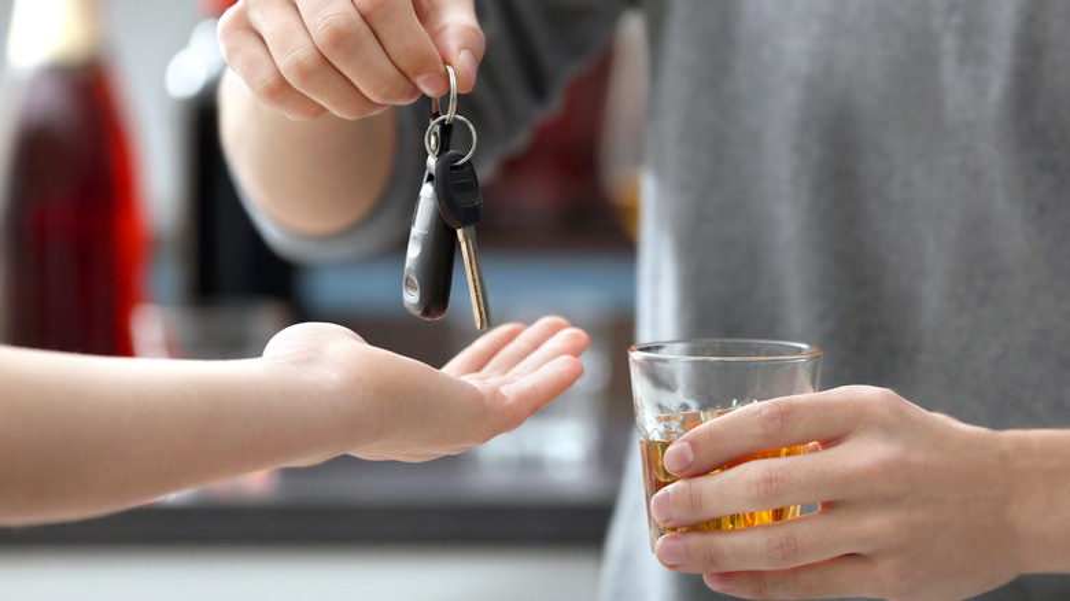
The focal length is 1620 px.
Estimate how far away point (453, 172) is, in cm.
79.2
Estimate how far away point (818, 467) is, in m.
0.742
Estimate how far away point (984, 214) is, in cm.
103.2
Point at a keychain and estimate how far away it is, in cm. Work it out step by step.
Location: (445, 221)
Edge pixels: (439, 317), (450, 67)
Size in pixels = sqrt((450 - 439)**2 + (317 - 67)**2) = 250 px
True size ~ 12.2 cm
Distance from the camera = focal length * true size / size in pixels = 1620 * 12.2 / 250 = 79.1 cm
